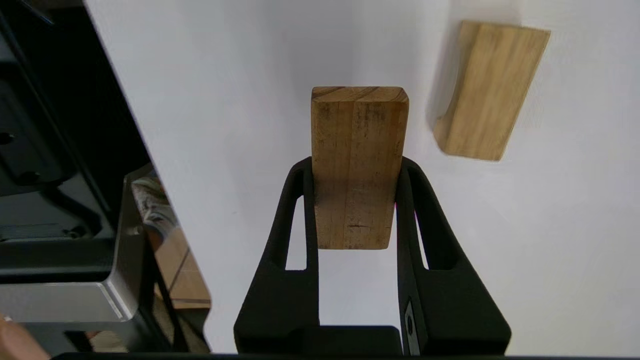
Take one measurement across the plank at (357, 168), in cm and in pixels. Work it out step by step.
Actual size ≈ 3.2 cm
Endpoints: (312, 168), (399, 168)
Size in the image = 399 − 312 = 87 px
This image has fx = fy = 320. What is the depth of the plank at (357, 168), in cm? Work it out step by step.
Depth = focal length × actual size ÷ size in the image = 320 × 3.2 ÷ 87 = 11.8 cm
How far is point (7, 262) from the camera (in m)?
0.279
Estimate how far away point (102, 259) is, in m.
0.280
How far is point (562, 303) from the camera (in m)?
0.282
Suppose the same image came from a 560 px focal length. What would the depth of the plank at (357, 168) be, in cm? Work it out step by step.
Depth = focal length × actual size ÷ size in the image = 560 × 3.2 ÷ 87 = 20.6 cm
